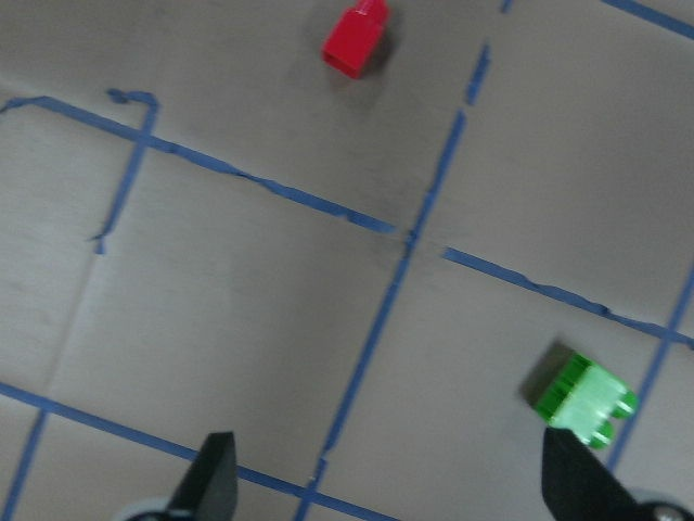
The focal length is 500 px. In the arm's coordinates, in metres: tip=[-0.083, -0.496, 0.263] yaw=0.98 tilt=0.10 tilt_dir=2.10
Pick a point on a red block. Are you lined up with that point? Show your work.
Red block: pixel (352, 40)
Where the gripper would land: (353, 325)
Error right in the picture ≈ 0.004 m
Error up in the picture ≈ 0.219 m
Picture right, in the arm's axes = (cos(yaw), sin(yaw)) = (cos(0.98), sin(0.98)) = (0.557, 0.830)
Picture up, in the arm's axes = (-sin(yaw), cos(yaw)) = (-0.830, 0.557)
Move = error right · picture right + error up · picture up = 0.004 · (0.557, 0.830) + 0.219 · (-0.830, 0.557) = (-0.180, 0.125) m
New position = tip + move = (-0.083, -0.496) + (-0.180, 0.125) = (-0.263, -0.371) m
Distance to move = √((-0.180)² + 0.125²) = 0.219 m
Lined up (within 0.02 m)? 0.219 ≥ 0.02, so no
